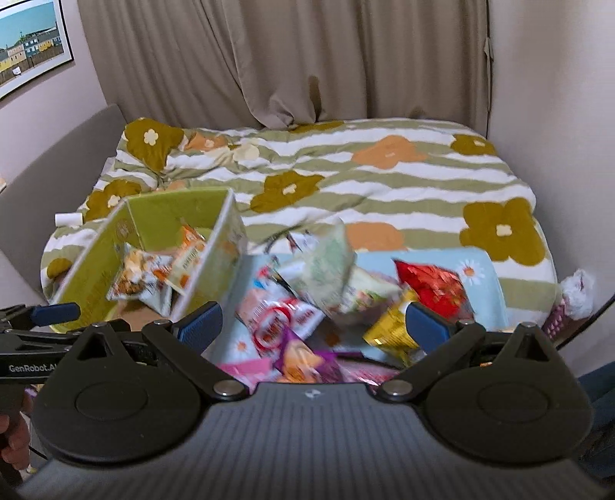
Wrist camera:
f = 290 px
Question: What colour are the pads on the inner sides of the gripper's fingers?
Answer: Blue

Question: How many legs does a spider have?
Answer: Eight

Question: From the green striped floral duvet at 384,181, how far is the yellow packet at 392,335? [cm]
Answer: 71.0 centimeters

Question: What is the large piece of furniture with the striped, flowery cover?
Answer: A bed

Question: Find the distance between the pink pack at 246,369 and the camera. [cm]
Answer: 29.3 centimeters

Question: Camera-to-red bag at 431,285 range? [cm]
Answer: 33.1 centimeters

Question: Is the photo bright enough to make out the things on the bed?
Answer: Yes, the scene is well lit and the things on the bed are easy to make out.

